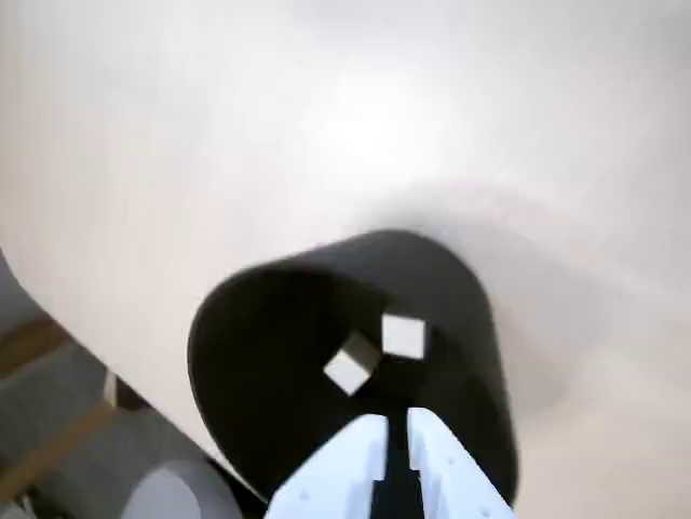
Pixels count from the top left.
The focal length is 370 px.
<question>distance camera the surface at x=374, y=297
Report lengths in centimetres. Round it.</question>
<answer>25cm</answer>
<question>How much distance separates the camera from the surface at x=373, y=297? Report lengths in centimetres. Round it.</question>
<answer>25cm</answer>
